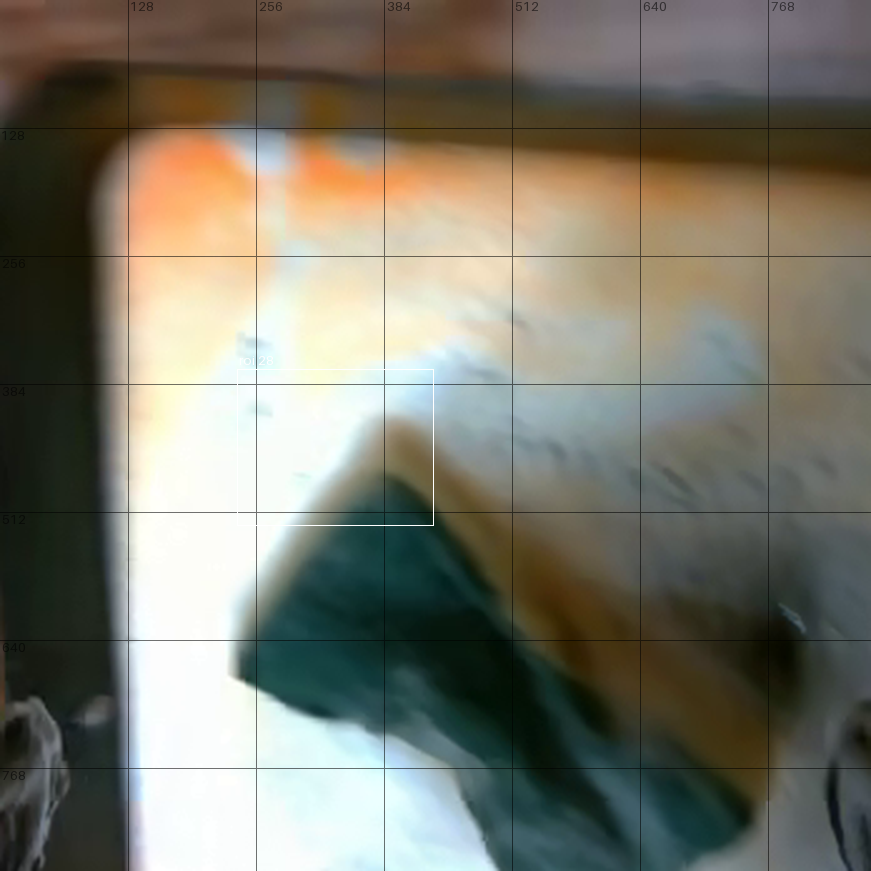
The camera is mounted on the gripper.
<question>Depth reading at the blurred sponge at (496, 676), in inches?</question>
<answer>That's 6.0 inches.</answer>
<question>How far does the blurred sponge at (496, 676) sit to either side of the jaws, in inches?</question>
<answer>Close to 0.4 inches right.</answer>
